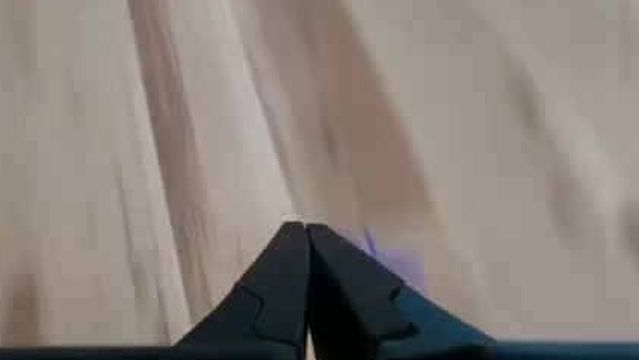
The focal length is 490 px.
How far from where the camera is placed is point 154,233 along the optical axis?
17.2 centimetres

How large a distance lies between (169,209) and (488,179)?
10.8 cm

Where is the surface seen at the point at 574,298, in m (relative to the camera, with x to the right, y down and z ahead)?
(0.071, 0.033, 0.147)

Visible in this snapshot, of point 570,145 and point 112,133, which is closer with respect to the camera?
point 570,145

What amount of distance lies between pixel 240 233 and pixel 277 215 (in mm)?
14

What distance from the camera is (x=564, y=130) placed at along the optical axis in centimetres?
16.2

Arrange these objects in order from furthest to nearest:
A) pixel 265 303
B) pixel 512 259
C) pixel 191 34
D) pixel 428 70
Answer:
1. pixel 191 34
2. pixel 428 70
3. pixel 512 259
4. pixel 265 303

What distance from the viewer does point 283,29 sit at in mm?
189

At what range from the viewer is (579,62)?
16.8cm

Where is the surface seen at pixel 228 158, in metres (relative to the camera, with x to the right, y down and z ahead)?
(-0.033, -0.008, 0.176)

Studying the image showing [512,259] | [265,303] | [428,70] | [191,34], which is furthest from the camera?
[191,34]

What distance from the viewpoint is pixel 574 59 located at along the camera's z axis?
0.552 ft

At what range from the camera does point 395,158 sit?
16.7cm

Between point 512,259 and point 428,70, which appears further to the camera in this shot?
point 428,70

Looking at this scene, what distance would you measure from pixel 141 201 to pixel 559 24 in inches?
6.25

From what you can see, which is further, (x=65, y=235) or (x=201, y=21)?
(x=201, y=21)

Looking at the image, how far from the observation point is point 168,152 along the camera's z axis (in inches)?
7.13

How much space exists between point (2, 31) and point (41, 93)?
1.87 inches

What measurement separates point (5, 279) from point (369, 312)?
6.55 inches

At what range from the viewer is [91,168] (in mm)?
184

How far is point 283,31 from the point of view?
189 millimetres

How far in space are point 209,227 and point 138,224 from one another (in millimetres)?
28

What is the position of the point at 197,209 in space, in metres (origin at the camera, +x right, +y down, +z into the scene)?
(-0.044, 0.010, 0.172)
